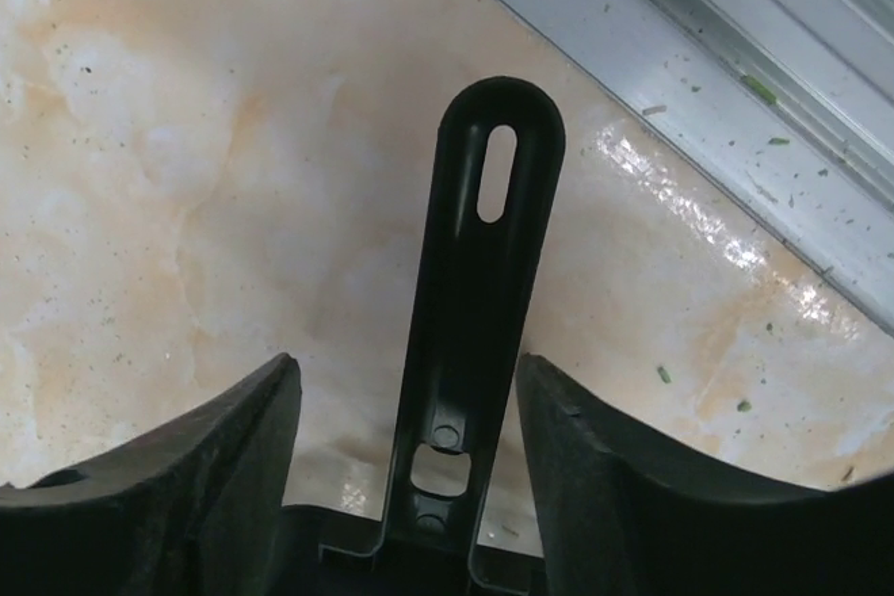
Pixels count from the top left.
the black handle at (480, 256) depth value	0.12 m
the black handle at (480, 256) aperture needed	0.02 m
